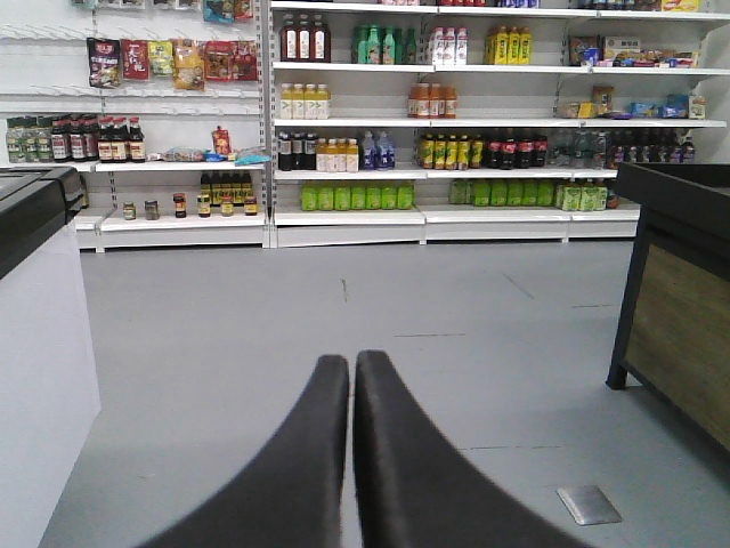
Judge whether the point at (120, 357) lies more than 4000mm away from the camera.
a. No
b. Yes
a
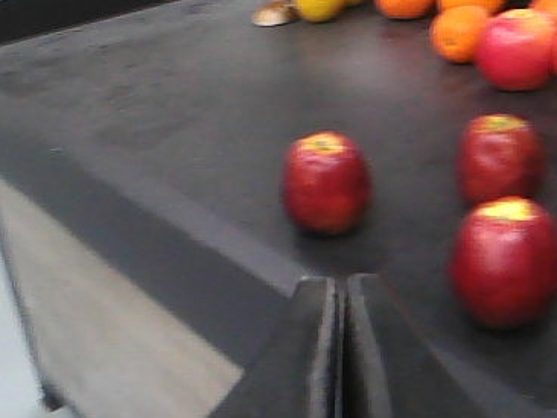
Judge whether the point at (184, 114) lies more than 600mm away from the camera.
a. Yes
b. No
a
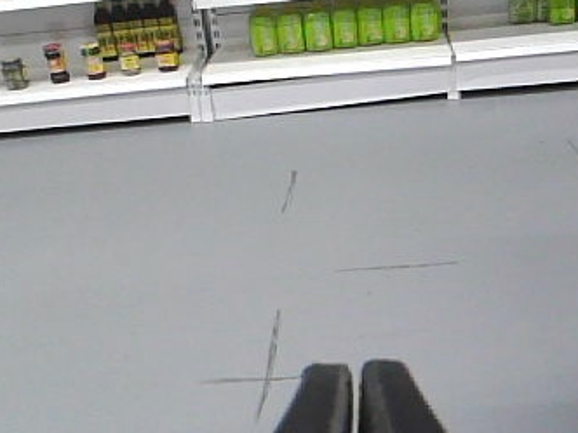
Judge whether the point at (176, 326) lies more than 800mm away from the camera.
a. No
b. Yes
b
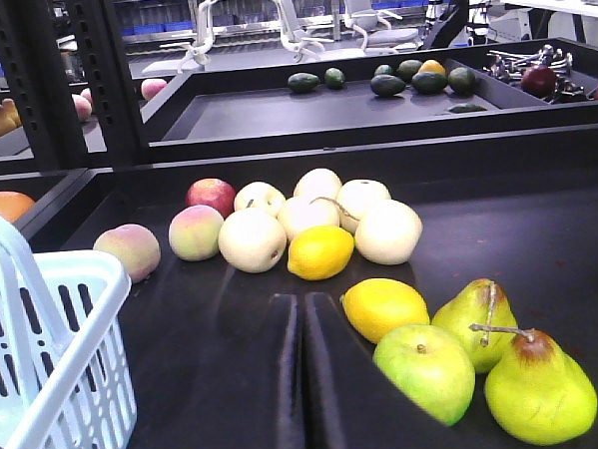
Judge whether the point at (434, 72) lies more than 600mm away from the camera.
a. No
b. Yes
b
